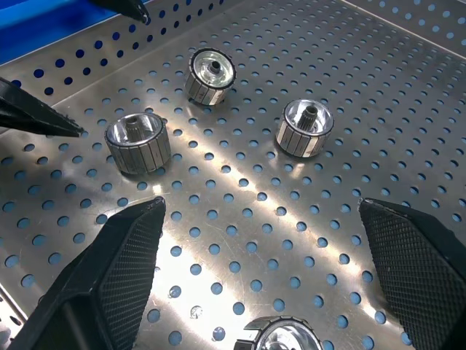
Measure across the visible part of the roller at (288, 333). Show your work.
Actual size ≈ 3.5 cm
Edge pixels: (243, 333), (314, 333)
Apparent size = 314 - 243 = 71 px
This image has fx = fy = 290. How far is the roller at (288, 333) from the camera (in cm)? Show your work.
Distance from the camera = focal length · actual size / apparent size = 290 · 3.5 / 71 = 14.3 cm
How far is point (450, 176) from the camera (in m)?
0.227
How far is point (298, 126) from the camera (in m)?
0.200
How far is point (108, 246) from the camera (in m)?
0.067
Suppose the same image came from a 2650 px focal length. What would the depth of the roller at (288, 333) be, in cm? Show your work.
Distance from the camera = focal length · actual size / apparent size = 2650 · 3.5 / 71 = 130.6 cm
